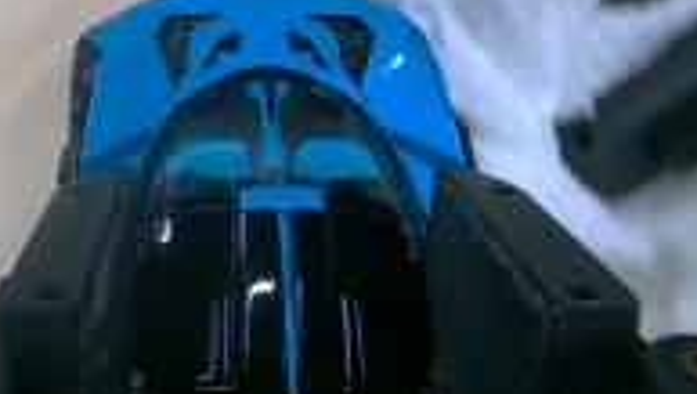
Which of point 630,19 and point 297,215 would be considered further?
point 630,19

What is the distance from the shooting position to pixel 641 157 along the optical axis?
4.86 inches

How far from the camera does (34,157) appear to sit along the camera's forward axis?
0.469ft

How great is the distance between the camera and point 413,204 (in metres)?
0.11

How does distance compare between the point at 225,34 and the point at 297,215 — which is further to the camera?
the point at 225,34

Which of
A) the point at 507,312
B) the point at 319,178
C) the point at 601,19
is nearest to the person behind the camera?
the point at 507,312

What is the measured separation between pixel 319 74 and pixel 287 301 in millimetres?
46

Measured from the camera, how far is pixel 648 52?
121 millimetres

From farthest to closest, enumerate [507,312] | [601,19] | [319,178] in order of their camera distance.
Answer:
1. [601,19]
2. [319,178]
3. [507,312]

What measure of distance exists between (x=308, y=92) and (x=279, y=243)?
36 millimetres

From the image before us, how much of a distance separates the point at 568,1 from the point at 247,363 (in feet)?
0.28

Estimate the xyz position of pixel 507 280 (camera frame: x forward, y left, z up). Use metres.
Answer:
(0.077, -0.014, -0.008)

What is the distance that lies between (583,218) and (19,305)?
0.09 m

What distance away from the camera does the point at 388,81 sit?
0.12 metres

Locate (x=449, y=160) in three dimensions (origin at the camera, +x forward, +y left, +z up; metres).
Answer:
(0.114, -0.014, 0.005)

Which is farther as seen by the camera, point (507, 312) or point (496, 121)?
point (496, 121)

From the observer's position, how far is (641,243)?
136mm

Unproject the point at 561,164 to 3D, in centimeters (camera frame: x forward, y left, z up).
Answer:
(12.8, -3.2, 0.5)

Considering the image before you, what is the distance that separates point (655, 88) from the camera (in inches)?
4.60

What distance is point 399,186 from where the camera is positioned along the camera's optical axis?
107mm

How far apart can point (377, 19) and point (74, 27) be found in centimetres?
6.7

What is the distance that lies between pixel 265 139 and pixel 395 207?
0.071 ft

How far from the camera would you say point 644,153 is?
12.3 cm
